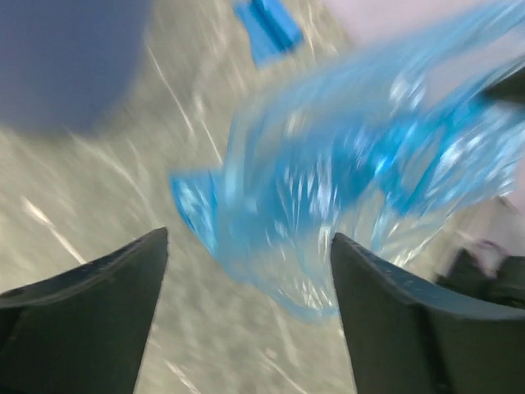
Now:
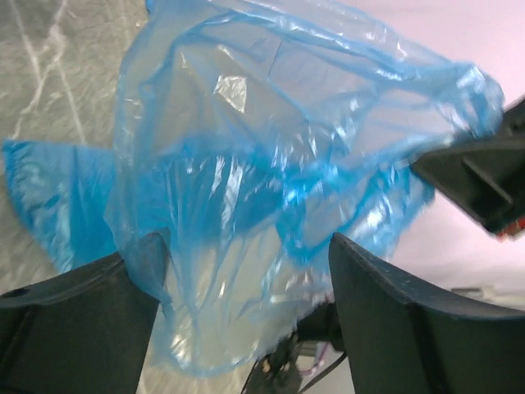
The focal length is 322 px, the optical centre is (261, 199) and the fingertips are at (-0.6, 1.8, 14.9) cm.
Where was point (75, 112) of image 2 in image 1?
[215, 152]
